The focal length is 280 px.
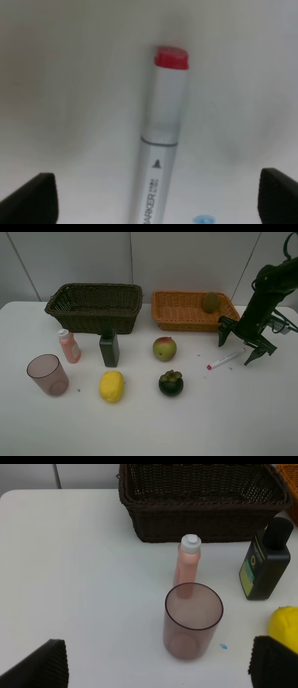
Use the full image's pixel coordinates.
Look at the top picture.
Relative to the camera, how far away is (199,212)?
0.516 feet

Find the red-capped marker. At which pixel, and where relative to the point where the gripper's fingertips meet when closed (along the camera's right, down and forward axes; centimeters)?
(160, 140), offset (0.1, -1.8, 0.8)

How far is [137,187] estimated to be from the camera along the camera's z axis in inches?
5.69

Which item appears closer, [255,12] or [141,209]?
[255,12]

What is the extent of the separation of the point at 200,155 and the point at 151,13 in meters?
0.073

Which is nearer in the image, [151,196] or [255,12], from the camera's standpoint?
[255,12]

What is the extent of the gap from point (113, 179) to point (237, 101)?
0.244 ft

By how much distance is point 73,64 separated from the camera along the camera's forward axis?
126mm

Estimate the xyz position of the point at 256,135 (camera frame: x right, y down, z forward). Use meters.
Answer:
(0.053, 0.011, 0.139)

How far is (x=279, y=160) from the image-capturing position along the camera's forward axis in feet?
0.473

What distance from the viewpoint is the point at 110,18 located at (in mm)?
119

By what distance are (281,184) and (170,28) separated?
74 mm

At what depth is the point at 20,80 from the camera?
129mm

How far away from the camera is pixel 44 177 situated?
11.0 cm

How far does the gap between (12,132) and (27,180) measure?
0.092ft

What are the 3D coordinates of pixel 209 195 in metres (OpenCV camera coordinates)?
(0.033, 0.044, 0.153)

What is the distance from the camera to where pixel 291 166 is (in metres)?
0.145
